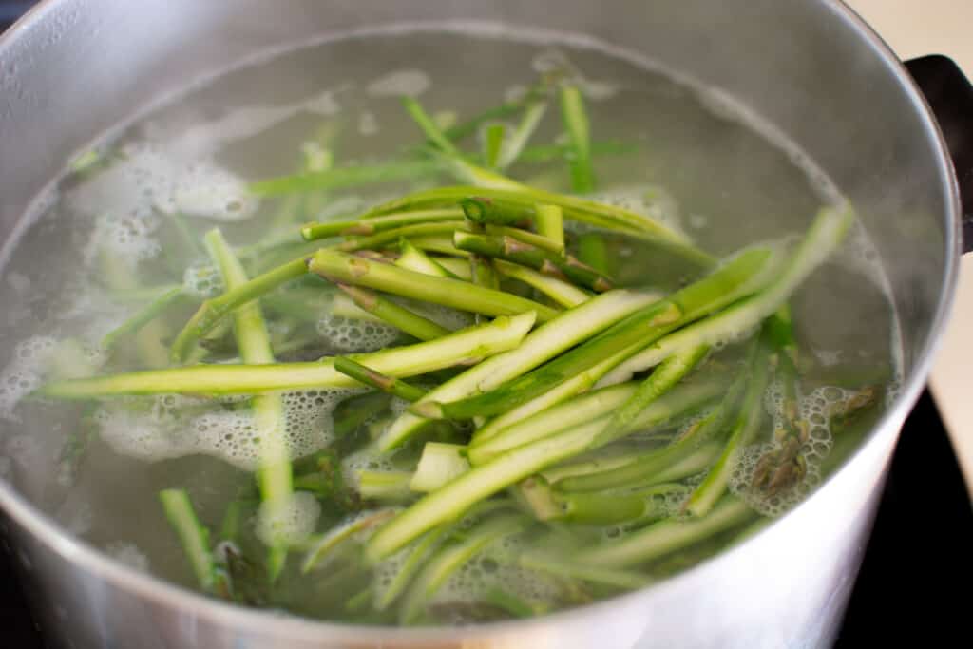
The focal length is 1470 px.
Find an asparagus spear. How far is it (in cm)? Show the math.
Position in the image: (304, 371)
Edge pixels: (43, 394), (529, 328)
Span in the image = sqrt((529 - 43)^2 + (394 - 328)^2) = 490 px
Actual span ≈ 13.0 cm
Depth = focal length * actual span / span in the image = 1470 * 13.0 / 490 = 39.0 cm
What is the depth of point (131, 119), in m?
0.495
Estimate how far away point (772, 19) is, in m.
0.462
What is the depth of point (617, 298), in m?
0.407
